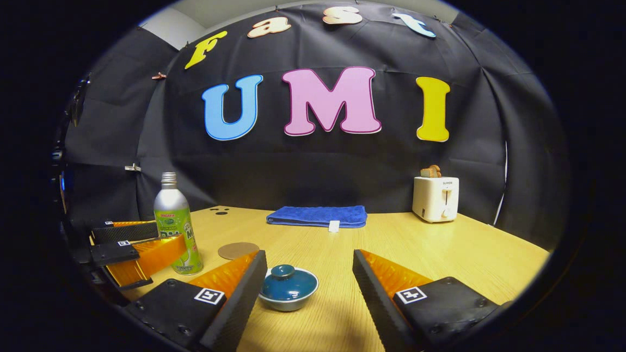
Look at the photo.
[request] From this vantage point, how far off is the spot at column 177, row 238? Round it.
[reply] approx. 19 cm
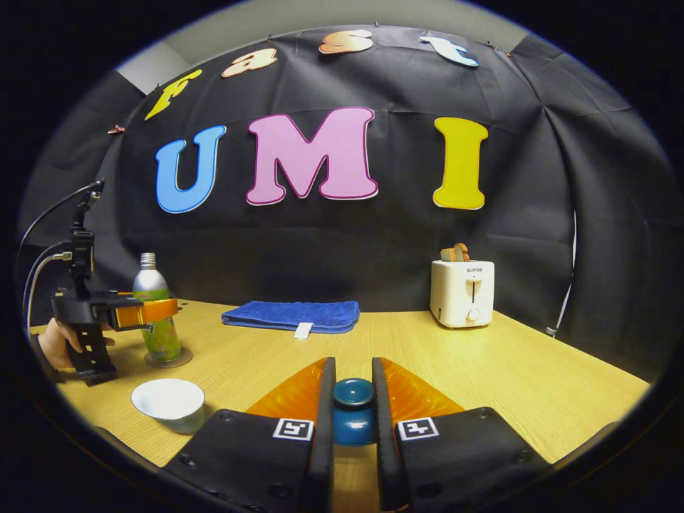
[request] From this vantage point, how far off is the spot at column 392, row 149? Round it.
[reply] approx. 56 cm
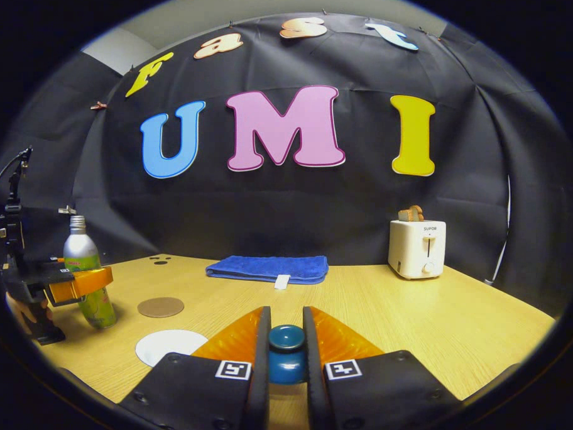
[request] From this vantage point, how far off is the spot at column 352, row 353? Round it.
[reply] approx. 7 cm
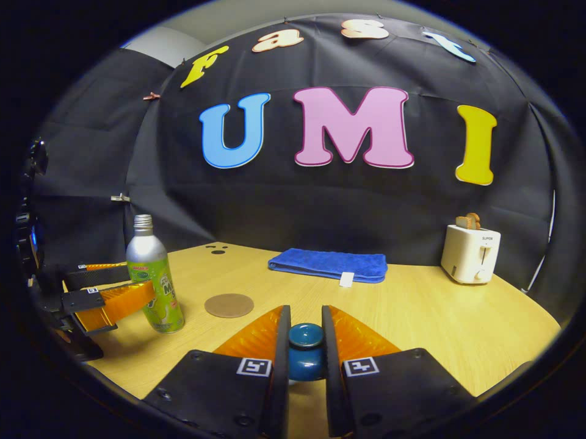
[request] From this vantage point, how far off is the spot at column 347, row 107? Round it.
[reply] approx. 53 cm
